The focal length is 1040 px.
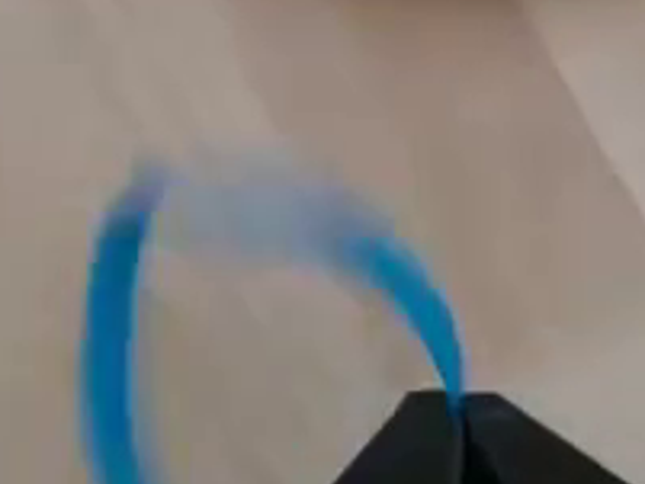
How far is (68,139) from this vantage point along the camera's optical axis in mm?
176

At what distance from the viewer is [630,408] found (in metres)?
0.154

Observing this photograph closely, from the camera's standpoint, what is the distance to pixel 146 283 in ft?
0.546

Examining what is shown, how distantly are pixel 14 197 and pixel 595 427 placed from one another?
3.92 inches

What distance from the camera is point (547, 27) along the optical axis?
0.580 feet

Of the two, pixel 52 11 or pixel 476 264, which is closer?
pixel 476 264

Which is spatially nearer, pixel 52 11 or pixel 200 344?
pixel 200 344

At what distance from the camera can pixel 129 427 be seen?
0.520 feet

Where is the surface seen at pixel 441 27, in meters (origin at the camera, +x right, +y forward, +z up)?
(0.020, 0.178, 0.037)

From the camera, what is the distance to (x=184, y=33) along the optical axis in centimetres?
18.2

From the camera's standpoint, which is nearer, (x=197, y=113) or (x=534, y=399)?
(x=534, y=399)

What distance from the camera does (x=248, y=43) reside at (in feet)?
0.591

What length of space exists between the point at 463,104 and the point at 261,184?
3.6 cm

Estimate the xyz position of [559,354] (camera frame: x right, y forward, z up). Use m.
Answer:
(0.036, 0.157, -0.017)

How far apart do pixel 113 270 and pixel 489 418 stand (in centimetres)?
8.6

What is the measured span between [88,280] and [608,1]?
3.89 inches

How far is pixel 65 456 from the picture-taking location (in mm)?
158
